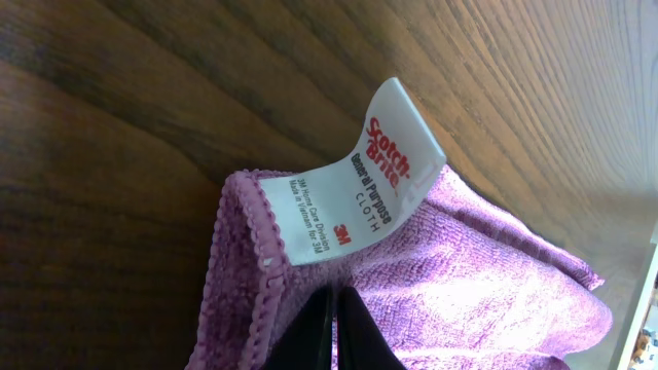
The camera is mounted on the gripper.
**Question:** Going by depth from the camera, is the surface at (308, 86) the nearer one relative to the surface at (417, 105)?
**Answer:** Yep.

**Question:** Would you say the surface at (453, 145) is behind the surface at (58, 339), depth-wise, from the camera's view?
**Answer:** Yep.

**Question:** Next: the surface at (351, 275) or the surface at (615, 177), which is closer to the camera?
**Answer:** surface at (351, 275)

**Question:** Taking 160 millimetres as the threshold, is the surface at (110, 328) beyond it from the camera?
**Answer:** Nope.

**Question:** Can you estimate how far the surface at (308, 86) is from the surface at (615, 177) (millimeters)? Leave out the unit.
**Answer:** 394

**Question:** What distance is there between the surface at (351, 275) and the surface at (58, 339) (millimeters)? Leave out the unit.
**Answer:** 66

